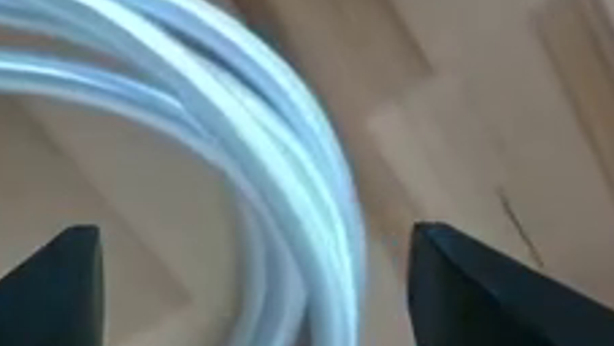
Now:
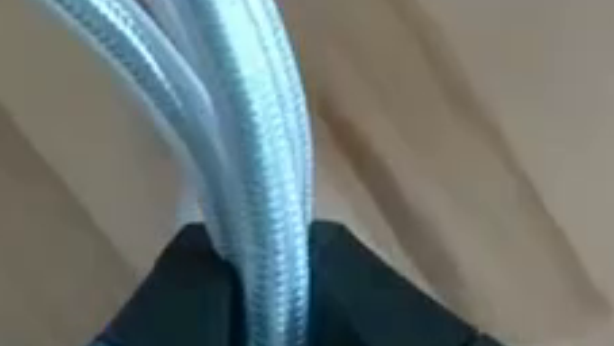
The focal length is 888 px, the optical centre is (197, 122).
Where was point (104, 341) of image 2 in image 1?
on the gripper
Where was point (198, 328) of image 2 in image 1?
on the gripper
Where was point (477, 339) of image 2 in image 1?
on the gripper
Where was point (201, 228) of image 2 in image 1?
on the gripper
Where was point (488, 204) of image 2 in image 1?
out of view
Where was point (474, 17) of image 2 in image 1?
out of view
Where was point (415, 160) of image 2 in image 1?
out of view
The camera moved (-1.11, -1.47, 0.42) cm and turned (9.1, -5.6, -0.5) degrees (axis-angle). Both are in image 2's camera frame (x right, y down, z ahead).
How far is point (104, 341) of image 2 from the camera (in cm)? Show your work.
Match in image 1: it moves with the camera, so can't triangulate
Estimated depth ≈ 7.5 cm
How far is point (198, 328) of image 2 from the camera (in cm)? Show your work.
Match in image 1: it moves with the camera, so can't triangulate
Estimated depth ≈ 7.7 cm
